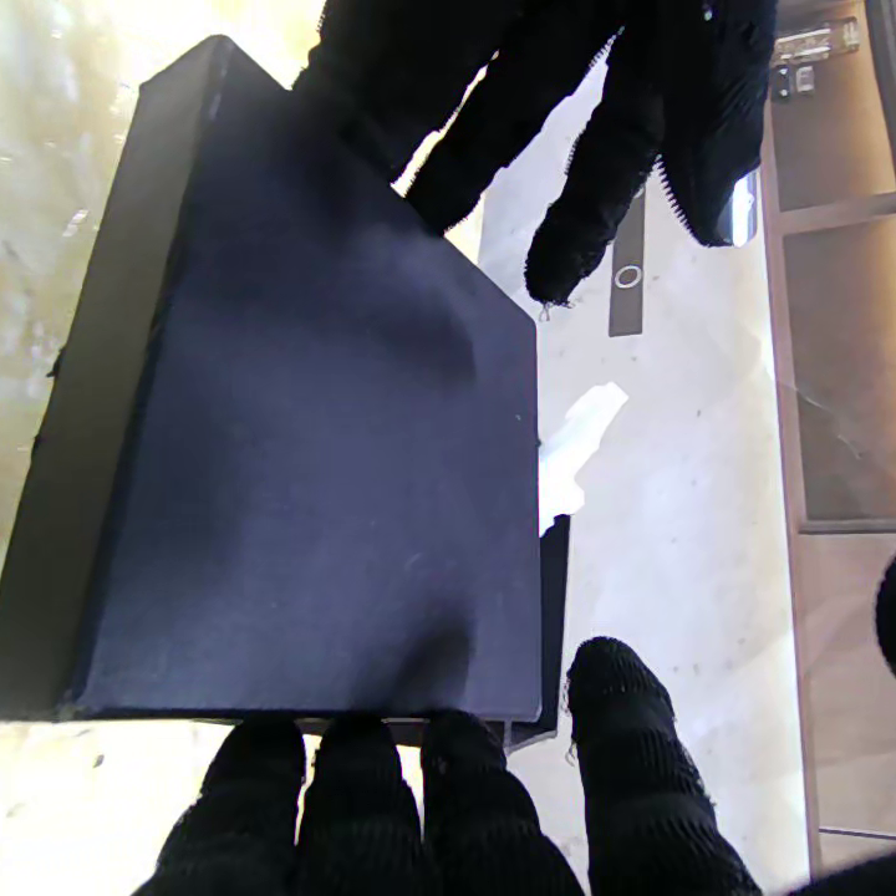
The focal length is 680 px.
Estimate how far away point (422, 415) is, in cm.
15.9
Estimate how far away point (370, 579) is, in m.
0.133
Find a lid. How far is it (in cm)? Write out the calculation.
Pixel: (334, 472)
Endpoints: (264, 712), (270, 76)
Span in pixels = √((270 - 264)² + (712 - 76)²) = 636 px
Real span ≈ 12.2 cm
Depth = focal length · real span / span in pixels = 680 · 12.2 / 636 = 13.0 cm
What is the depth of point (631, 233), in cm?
77.0
